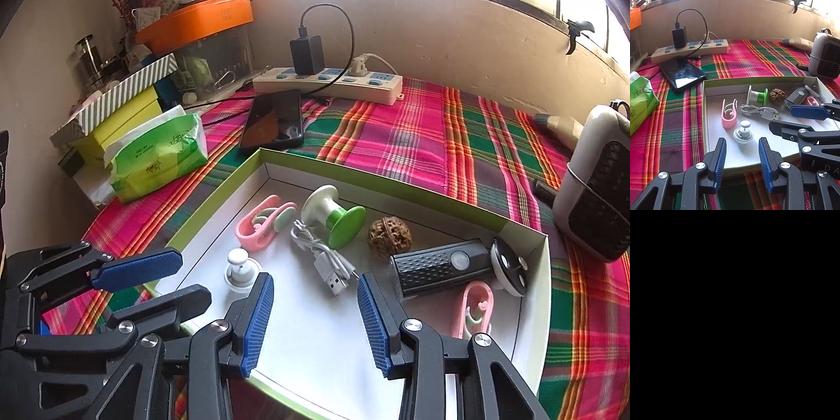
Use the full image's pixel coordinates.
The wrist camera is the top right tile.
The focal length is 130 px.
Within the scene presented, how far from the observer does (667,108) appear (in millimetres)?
208

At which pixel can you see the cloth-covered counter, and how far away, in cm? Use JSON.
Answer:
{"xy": [680, 134], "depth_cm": 17.6}

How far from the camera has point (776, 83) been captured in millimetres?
235

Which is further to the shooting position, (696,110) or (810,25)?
(810,25)

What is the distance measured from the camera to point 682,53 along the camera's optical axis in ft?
1.12

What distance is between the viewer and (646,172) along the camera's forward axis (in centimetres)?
12.6

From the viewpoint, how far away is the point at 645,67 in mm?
328

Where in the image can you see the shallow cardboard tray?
(704, 113)

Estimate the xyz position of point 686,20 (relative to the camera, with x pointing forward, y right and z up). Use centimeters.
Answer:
(40.1, -19.8, 33.8)

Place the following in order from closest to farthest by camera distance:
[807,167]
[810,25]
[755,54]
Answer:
1. [807,167]
2. [755,54]
3. [810,25]

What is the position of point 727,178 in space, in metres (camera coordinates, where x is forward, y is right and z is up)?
(0.134, -0.010, -0.088)

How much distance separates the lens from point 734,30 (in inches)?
18.84

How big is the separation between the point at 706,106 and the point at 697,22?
0.41 metres

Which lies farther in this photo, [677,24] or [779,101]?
[677,24]

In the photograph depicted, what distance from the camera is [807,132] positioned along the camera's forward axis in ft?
0.32

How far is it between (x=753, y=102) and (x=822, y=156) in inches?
5.76

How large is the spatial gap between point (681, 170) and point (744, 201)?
8.8cm

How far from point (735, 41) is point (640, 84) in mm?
394

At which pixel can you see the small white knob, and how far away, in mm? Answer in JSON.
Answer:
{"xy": [743, 134], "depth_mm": 156}

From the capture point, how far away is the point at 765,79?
22.5 centimetres
